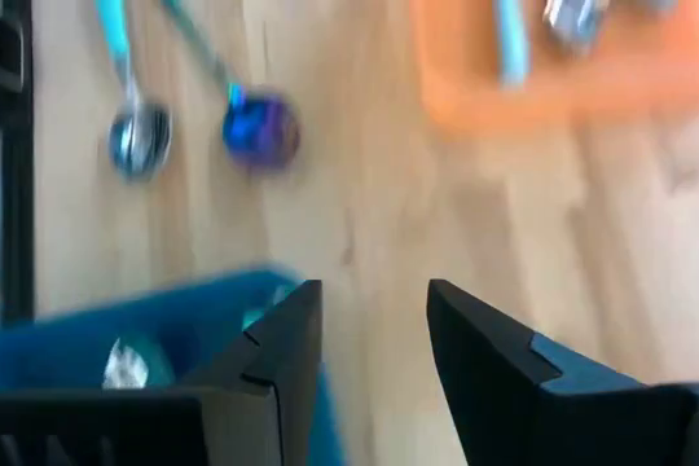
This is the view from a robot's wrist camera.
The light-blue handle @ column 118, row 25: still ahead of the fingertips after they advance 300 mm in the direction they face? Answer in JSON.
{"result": false}
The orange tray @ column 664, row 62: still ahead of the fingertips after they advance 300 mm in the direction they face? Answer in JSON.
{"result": false}
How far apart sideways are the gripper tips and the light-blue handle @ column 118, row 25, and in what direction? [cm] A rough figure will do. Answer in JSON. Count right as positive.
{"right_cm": -15}
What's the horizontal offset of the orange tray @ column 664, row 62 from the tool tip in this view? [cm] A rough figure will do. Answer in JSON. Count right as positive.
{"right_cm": 17}
